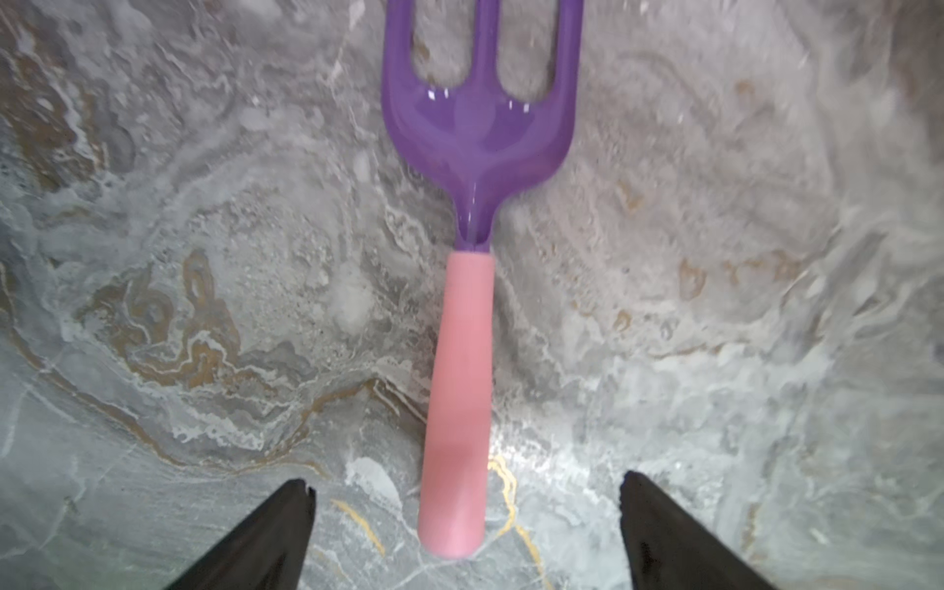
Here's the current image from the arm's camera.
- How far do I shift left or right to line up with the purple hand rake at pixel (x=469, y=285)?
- right by 0.002 m
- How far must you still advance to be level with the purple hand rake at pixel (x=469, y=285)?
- 0.040 m
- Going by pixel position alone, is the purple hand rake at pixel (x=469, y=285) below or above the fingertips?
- above
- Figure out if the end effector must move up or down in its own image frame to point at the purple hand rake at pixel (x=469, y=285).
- up
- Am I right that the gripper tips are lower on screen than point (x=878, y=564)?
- no
